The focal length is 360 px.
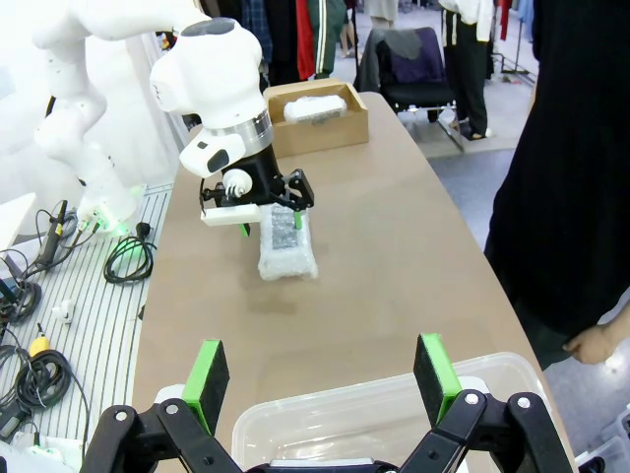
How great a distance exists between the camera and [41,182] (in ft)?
5.636

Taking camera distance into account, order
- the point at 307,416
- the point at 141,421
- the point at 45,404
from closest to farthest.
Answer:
the point at 141,421, the point at 307,416, the point at 45,404

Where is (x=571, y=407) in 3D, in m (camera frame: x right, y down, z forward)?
(1.030, 0.657, 1.071)

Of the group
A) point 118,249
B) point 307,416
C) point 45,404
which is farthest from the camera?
point 118,249

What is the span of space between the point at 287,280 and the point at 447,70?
230.8 cm

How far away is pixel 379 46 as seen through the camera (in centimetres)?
215.7

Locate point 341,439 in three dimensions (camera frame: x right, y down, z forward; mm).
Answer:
(32, 244, 401)

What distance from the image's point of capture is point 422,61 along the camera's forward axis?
7.315 feet

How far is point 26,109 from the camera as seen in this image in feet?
4.536

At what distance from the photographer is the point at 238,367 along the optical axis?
0.487m

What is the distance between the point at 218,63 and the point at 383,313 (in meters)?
0.406

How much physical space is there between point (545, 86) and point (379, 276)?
16.85 inches

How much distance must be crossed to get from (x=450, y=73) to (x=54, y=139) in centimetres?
238.1

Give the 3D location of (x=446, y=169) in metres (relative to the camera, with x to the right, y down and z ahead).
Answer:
(0.852, -0.478, 2.196)

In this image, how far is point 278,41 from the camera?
166.3 centimetres

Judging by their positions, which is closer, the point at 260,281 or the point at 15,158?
the point at 260,281

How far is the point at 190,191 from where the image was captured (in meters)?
0.799

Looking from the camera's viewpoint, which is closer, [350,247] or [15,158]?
[350,247]

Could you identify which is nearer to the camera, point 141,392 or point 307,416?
point 307,416

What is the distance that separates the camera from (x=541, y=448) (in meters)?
0.068

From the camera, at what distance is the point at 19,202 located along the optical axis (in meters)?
0.996

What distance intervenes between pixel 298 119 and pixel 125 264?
0.574 m

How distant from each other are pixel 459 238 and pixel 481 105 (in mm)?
2134
